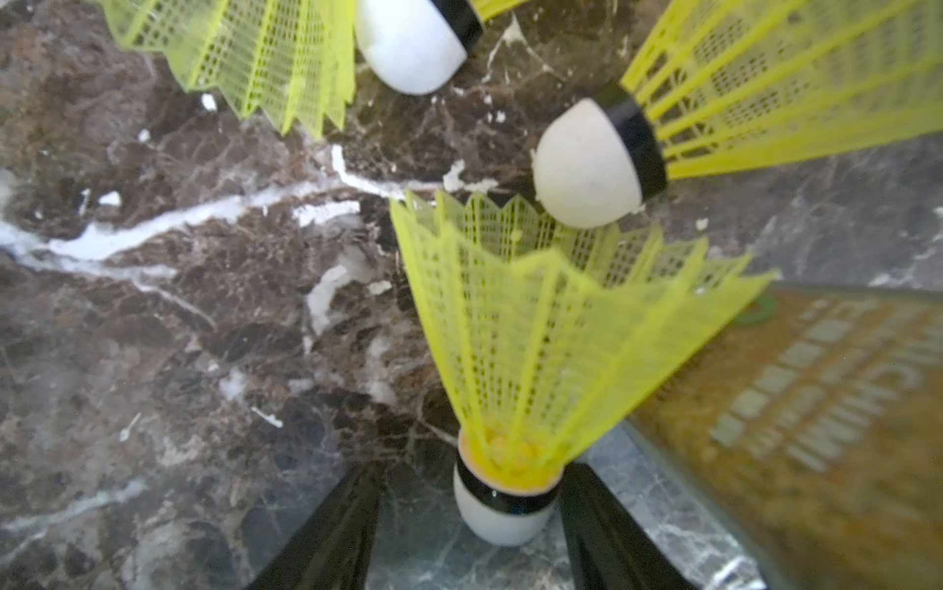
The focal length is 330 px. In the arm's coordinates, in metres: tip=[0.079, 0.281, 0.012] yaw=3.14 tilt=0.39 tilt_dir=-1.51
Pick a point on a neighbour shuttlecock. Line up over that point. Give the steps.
Neighbour shuttlecock: at (263, 50)
Going straight down, the gripper lands at: (472, 481)
Gap right in the picture ≈ -0.057 m
Gap up in the picture ≈ 0.113 m
Picture right, in the arm's axes = (cos(yaw), sin(yaw)) = (cos(3.14), sin(3.14)) = (-1.000, 0.002)
Picture up, in the arm's axes = (-sin(yaw), cos(yaw)) = (-0.002, -1.000)
Move = gap right × picture right + gap up × picture up = -0.057 × (-1.000, 0.002) + 0.113 × (-0.002, -1.000) = (0.057, -0.113) m
New position = tip + move = (0.079, 0.281) + (0.057, -0.113) = (0.136, 0.168) m
Length of the move = √(0.057² + (-0.113)²) = 0.127 m
Lined up before moving (within 0.02 m)? 0.127 ≥ 0.02, so no
